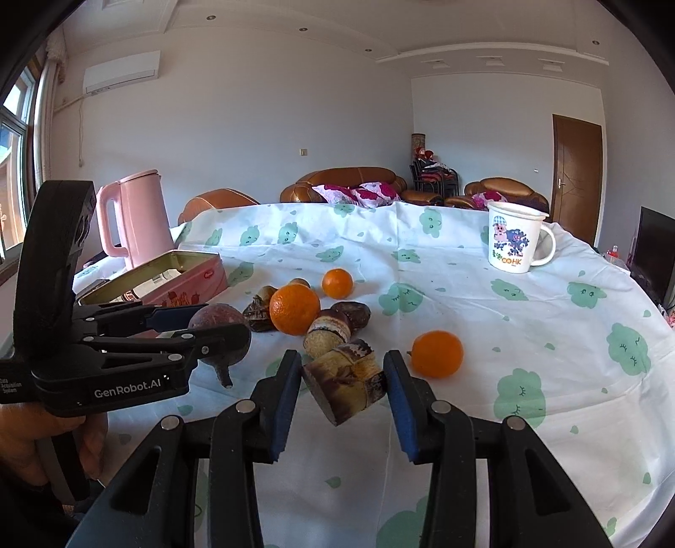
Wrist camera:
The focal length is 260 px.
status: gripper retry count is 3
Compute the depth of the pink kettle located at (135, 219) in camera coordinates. 42 centimetres
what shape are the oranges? round, like little balls
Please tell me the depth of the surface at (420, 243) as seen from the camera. 45 centimetres
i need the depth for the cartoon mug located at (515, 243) 31 centimetres
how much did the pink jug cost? i can't tell the jug's price from a photo.
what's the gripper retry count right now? the gripper retry count is 3.
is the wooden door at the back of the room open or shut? the wooden door is shut.
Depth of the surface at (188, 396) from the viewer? 16 centimetres
